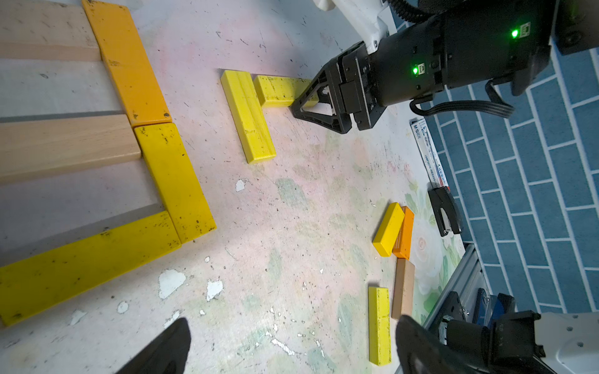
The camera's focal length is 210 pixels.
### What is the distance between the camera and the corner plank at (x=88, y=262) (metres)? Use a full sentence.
The corner plank at (x=88, y=262) has a depth from the camera of 0.131 metres.

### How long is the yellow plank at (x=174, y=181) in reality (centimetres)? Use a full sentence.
At full length, the yellow plank at (x=174, y=181) measures close to 9.0 centimetres.

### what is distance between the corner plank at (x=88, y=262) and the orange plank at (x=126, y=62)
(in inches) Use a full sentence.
The distance separating the corner plank at (x=88, y=262) and the orange plank at (x=126, y=62) is roughly 5.5 inches.

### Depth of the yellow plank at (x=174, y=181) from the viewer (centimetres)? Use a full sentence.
Measured from the camera, the yellow plank at (x=174, y=181) is 16.7 centimetres away.

